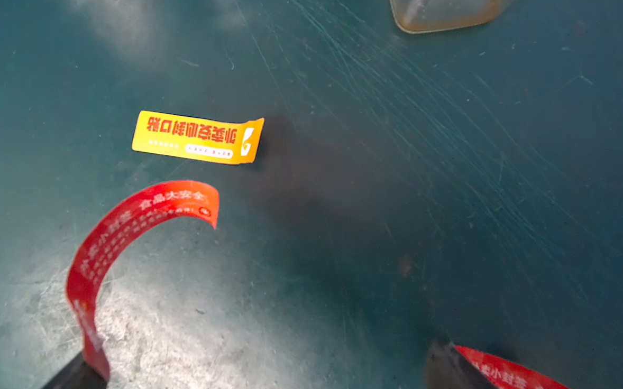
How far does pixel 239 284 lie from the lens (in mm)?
179

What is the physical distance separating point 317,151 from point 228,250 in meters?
0.066

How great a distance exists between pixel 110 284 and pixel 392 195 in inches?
5.95

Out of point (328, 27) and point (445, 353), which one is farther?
point (328, 27)

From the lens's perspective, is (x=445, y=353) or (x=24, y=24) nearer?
(x=445, y=353)

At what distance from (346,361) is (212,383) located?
6.6cm

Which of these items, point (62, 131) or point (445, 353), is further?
point (62, 131)

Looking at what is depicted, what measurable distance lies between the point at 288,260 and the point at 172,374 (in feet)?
0.255

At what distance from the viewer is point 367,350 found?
7.09 inches

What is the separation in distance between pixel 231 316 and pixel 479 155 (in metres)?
0.144

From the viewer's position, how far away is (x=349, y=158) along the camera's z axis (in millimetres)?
187

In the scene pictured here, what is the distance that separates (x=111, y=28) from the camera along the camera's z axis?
0.185 m

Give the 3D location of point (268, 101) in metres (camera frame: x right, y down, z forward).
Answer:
(-0.024, -0.047, 0.187)

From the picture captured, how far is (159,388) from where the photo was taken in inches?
6.80

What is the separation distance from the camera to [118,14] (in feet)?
0.611

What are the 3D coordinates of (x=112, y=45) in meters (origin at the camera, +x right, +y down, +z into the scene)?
(-0.115, -0.080, 0.185)

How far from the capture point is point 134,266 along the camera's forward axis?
176 millimetres

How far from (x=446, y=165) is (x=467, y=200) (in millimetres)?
18

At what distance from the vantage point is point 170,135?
182 millimetres

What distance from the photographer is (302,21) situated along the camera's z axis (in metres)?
0.192

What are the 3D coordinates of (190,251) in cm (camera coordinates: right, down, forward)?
(-6.4, 2.7, 17.9)
